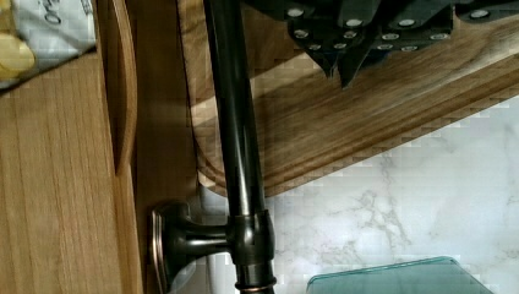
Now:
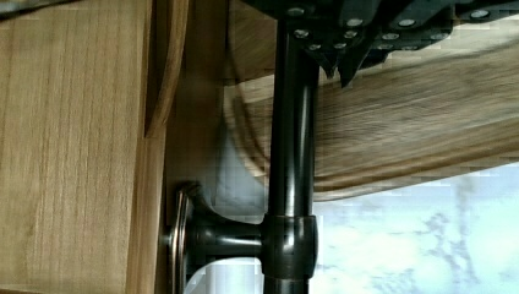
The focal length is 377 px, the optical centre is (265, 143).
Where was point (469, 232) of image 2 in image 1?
[396, 201]
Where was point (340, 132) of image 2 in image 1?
[272, 137]
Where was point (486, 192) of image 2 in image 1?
[405, 166]
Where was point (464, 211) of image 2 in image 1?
[389, 184]
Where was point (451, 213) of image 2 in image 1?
[378, 188]
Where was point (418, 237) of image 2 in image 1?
[353, 213]
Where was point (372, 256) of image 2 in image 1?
[319, 236]
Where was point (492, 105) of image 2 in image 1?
[392, 91]
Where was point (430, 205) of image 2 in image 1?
[359, 184]
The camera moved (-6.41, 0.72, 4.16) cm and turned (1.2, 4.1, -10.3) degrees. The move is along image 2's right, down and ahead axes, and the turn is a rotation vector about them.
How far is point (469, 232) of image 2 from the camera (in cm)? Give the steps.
Match in image 1: (396, 201)
Lens distortion: small
With the camera's turn undone = (396, 201) rotated by (-1.2, -4.1, 10.3) degrees = (354, 228)
Disparity in x = 354 - 469 = -115 px
Pixels from centre = 354 - 265 = 89 px
Depth = (focal length × move right - pixels from centre × move ahead) / disparity = (377 × (-6.41) - 89 × 4.16) / (-115) = (-2416.57 - 370.24) / (-115) = -2786.81 / (-115) = 24.2 cm
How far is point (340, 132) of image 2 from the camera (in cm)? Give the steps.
Match in image 1: (272, 137)
Lens distortion: small
With the camera's turn undone = (272, 137) rotated by (-1.2, -4.1, 10.3) degrees = (245, 144)
Disparity in x = 245 - 340 = -95 px
Pixels from centre = 245 - 265 = -20 px
Depth = (focal length × move right - pixels from centre × move ahead) / disparity = (377 × (-6.41) - (-20) × 4.16) / (-95) = (-2416.57 - (-83.2)) / (-95) = -2333.37 / (-95) = 24.6 cm
